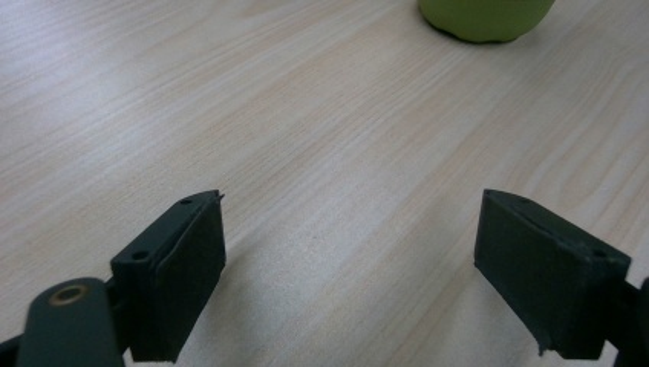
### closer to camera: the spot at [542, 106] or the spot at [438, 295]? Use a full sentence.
In the comparison between the spot at [542, 106] and the spot at [438, 295], the closer to the camera is the spot at [438, 295].

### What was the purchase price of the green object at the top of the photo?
The price of the green object cannot be determined from the photo.

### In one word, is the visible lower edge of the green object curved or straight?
Curved

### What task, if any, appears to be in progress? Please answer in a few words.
Unclear; an open gripper over a table.

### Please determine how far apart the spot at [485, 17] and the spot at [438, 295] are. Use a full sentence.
A string stretched from the spot at [485, 17] to the spot at [438, 295] would measure 13.5 centimetres.

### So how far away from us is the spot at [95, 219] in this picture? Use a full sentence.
The image puts the spot at [95, 219] at a depth of 11.8 centimetres.

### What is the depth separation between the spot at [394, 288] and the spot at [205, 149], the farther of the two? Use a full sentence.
How much farther the spot at [205, 149] is than the spot at [394, 288] from the camera: 2.7 centimetres.

